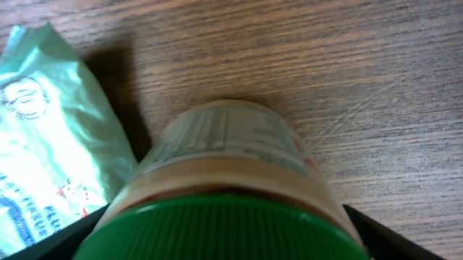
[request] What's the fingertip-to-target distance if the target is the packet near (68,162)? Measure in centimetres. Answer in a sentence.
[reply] The packet near (68,162) is 6.4 centimetres away.
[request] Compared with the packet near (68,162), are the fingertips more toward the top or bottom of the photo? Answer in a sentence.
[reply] The fingertips are nearer the bottom of the photo than the packet near (68,162).
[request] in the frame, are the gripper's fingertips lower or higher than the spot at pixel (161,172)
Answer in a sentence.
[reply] In the frame, the gripper's fingertips appear lower than the spot at pixel (161,172).
